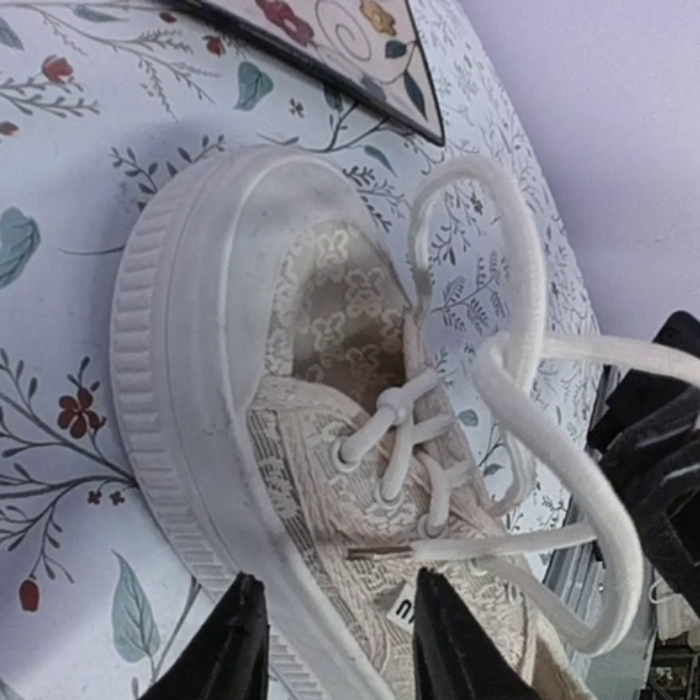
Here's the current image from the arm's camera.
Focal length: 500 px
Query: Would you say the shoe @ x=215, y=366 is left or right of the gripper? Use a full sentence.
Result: From the hand's current position, the shoe @ x=215, y=366 is to the left.
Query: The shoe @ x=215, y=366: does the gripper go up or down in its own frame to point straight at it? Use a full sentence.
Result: In the gripper's frame, the vertical direction toward the shoe @ x=215, y=366 is up.
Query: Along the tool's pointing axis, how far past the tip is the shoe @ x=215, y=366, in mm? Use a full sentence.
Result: Only counting the approach direction, the shoe @ x=215, y=366 is forward of the fingertip plane by 30mm.
